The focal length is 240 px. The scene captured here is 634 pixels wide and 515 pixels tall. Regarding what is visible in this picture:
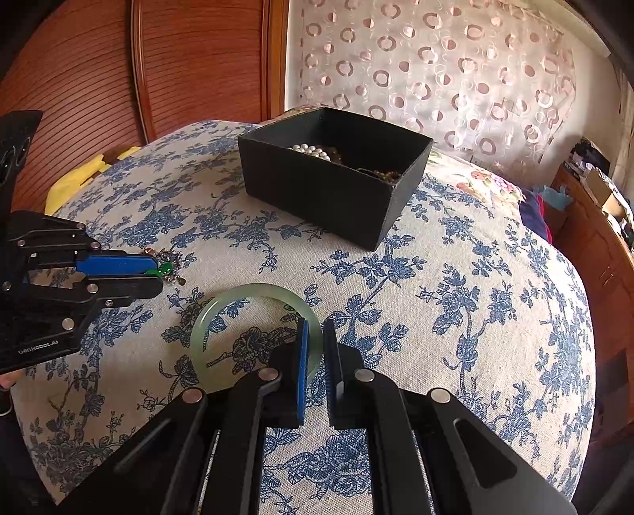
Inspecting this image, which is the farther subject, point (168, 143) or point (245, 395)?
point (168, 143)

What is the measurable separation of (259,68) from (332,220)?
50.97 inches

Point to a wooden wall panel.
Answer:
(118,79)

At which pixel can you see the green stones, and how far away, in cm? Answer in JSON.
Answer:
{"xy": [165, 269], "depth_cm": 14.8}

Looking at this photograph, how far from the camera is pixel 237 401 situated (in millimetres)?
64

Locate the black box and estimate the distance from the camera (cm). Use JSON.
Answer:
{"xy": [317, 190], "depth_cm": 15.9}

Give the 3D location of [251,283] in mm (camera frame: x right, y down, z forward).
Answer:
(-40, 10, 149)

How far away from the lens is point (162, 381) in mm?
103

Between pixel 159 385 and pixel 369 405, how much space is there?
4.33 inches

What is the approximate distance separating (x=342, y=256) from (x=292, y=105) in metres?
2.385

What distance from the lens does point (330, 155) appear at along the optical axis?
240 mm

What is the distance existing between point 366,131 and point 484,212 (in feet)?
0.512

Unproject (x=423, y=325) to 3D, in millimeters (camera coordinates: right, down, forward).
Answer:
(65, 35, 135)

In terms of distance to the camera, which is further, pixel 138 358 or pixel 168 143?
pixel 168 143

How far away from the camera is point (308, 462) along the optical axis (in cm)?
8.6

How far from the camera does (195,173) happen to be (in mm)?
237

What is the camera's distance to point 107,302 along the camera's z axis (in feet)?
0.328

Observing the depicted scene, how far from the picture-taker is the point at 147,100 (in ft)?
1.843

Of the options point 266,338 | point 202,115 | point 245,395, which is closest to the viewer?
point 245,395

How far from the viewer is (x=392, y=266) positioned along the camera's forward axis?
16.4 centimetres
